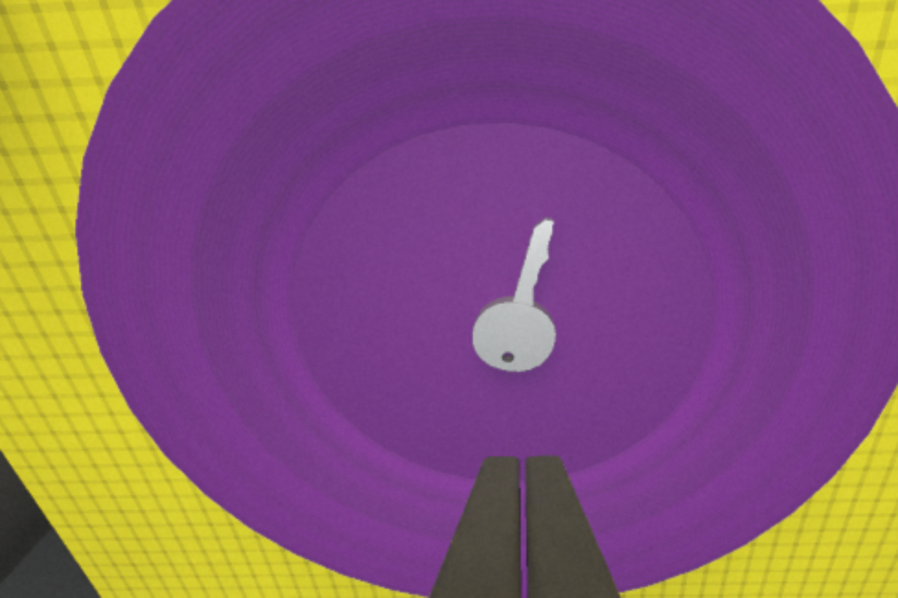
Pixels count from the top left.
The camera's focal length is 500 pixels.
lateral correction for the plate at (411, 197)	left
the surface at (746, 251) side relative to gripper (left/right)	right
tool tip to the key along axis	5.7cm
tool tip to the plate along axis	5.9cm
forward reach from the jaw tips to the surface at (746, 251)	5.5cm
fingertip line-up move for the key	left: 0.1cm, up: 0.3cm
